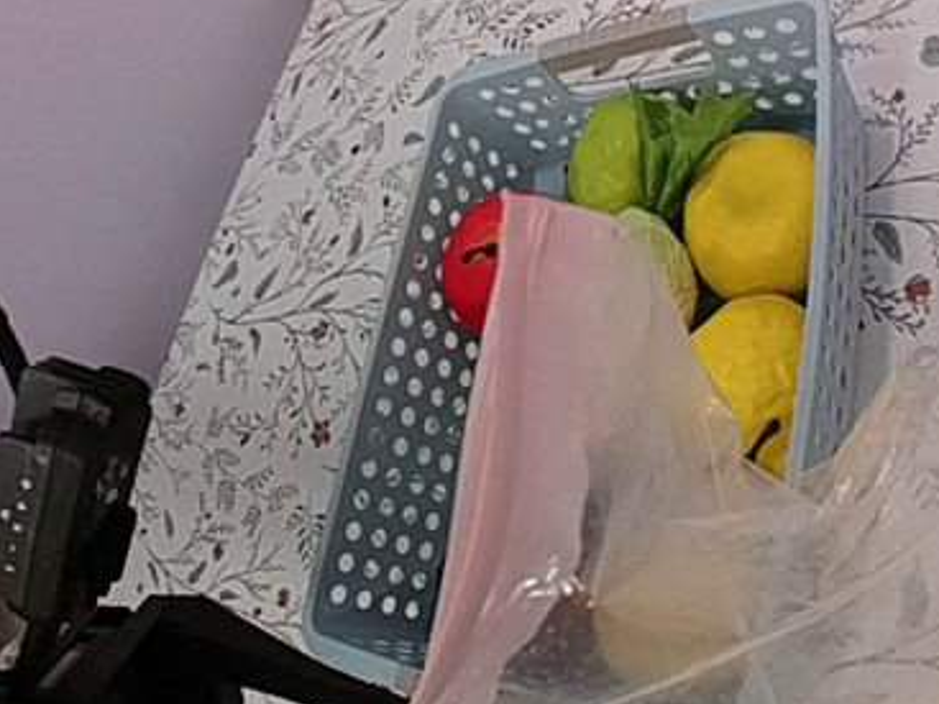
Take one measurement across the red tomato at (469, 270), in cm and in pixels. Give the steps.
Actual size: about 5.7 cm
Edge pixels: (465, 322), (476, 205)
Size in pixels = sqrt((476 - 465)^2 + (322 - 205)^2) = 118 px
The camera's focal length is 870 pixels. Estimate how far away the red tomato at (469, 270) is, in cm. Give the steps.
Depth = focal length * actual size / size in pixels = 870 * 5.7 / 118 = 42.0 cm
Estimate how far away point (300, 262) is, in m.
0.632
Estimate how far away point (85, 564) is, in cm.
17.8
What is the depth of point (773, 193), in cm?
31.0
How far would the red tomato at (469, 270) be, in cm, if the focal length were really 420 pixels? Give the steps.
Depth = focal length * actual size / size in pixels = 420 * 5.7 / 118 = 20.3 cm
